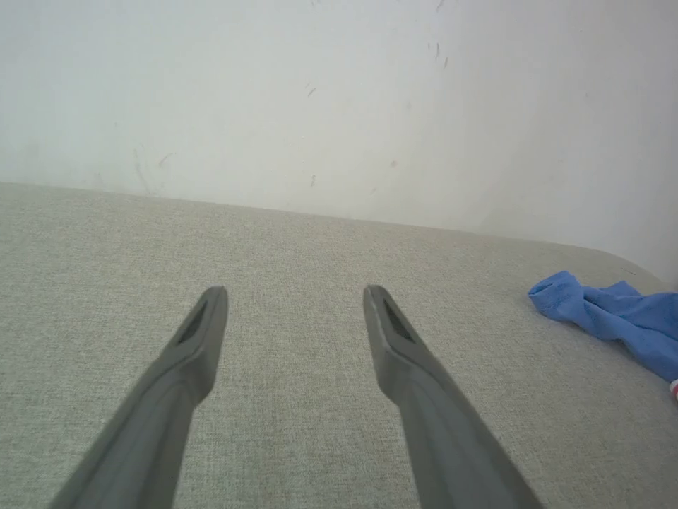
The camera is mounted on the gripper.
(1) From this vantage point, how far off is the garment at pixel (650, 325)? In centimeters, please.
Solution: Estimated at 33.8 cm.
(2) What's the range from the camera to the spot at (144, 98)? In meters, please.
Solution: The camera is 0.441 m from the spot at (144, 98).
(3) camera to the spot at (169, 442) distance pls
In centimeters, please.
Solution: 6.4 cm or so.
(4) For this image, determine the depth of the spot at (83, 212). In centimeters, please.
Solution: It's 31.7 cm away.
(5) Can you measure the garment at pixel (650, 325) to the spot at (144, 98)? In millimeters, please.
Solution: I get 623 mm.
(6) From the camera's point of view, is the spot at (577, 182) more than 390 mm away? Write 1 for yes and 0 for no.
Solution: 1
